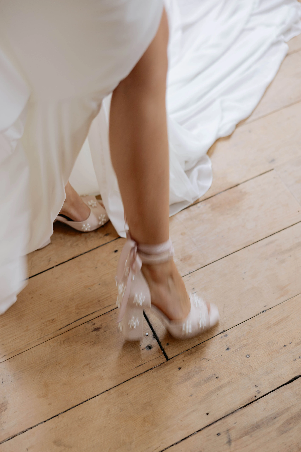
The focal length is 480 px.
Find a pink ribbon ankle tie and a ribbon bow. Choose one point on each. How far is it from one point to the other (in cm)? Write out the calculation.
Pink ribbon ankle tie: pixel (136, 261), depth: about 74.3 cm
Ribbon bow: pixel (126, 272), depth: about 76.8 cm
Gap across the image: about 2.6 cm
Depth gap = 76.8 - 74.3 = 2.5 cm
Distance = sqrt(gap across the image^2 + depth gap^2) = sqrt(2.6^2 + 2.5^2) = 3.6 cm
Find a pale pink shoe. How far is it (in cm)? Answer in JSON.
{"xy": [142, 295], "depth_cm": 78.1}
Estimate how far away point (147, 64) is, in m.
0.595
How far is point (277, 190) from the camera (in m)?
1.037
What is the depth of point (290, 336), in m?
0.855
